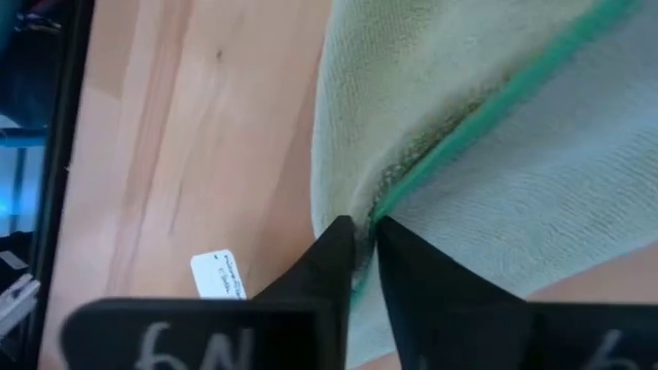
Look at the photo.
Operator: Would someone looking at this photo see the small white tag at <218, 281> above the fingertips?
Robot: No
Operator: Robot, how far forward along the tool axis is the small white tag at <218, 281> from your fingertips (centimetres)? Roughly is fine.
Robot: 8 centimetres
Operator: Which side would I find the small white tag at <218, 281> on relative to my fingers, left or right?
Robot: Left
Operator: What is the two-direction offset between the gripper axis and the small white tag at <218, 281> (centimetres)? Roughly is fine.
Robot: Left: 8 centimetres; down: 8 centimetres
